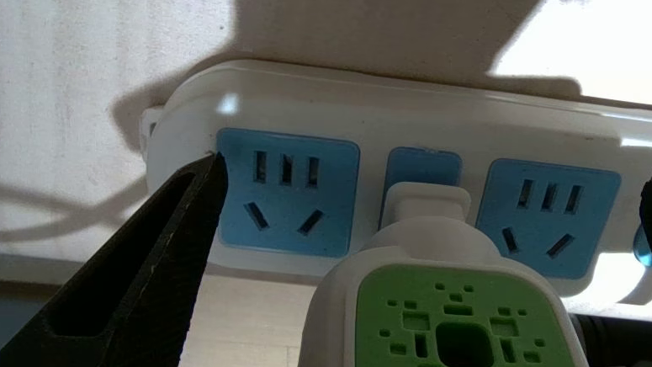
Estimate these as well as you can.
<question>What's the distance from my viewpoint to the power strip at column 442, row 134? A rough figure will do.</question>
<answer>13 cm</answer>
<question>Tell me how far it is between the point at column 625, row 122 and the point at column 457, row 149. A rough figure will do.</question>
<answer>4 cm</answer>
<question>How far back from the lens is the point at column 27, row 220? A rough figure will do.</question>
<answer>18 cm</answer>
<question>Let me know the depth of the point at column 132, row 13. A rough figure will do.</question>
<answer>14 cm</answer>
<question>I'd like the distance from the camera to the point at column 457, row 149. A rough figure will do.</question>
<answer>13 cm</answer>
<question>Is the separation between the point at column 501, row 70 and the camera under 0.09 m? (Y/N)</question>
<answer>N</answer>
